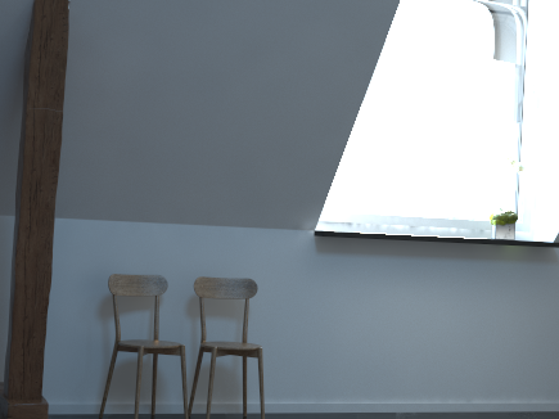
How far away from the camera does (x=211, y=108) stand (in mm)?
5271

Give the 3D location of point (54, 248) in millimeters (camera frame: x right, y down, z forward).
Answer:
(-1088, 190, 5484)

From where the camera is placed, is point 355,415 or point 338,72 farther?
point 355,415

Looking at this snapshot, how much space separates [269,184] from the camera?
5658mm

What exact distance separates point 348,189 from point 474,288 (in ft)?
52.8

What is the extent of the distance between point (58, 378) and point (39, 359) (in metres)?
0.59

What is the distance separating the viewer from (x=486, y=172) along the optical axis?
22777 mm

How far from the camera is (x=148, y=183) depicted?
548 centimetres

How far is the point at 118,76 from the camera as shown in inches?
198

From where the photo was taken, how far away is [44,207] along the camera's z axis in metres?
4.83

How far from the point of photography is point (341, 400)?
5.99 metres

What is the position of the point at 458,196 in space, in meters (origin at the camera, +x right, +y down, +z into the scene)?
(3.53, -0.26, 22.65)

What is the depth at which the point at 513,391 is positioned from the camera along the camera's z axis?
20.8 feet

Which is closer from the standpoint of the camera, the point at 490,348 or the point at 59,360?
the point at 59,360

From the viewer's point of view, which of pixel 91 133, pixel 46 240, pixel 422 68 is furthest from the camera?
pixel 422 68

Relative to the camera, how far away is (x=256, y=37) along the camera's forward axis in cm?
507

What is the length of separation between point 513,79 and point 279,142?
18.2m

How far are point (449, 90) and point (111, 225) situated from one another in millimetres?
17848

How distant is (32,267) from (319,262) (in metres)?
1.68

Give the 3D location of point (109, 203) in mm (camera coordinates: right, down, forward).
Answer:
(-822, -27, 5505)

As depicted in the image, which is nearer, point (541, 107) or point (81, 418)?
point (81, 418)

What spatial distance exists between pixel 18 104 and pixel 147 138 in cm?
62

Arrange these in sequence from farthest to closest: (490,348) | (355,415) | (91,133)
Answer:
(490,348) > (355,415) > (91,133)
